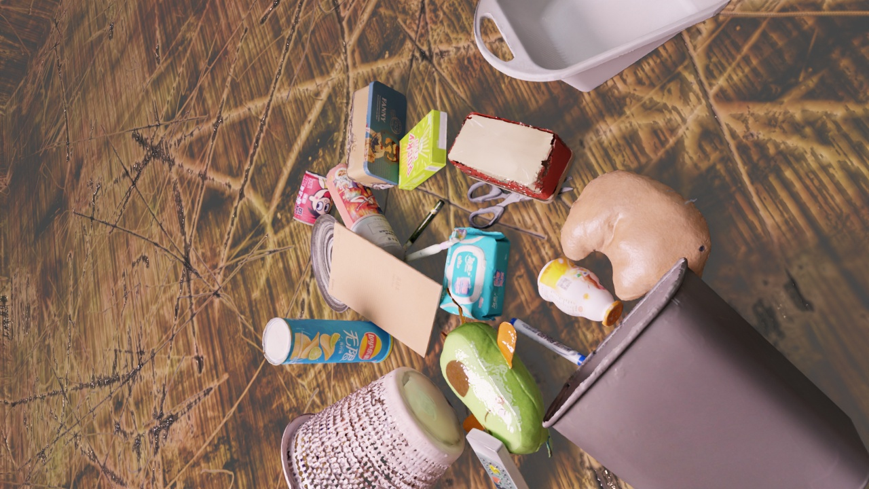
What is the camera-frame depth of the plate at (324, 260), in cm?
111.7
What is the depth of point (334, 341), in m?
0.948
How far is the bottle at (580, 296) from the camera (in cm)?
79.2
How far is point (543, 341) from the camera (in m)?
0.826
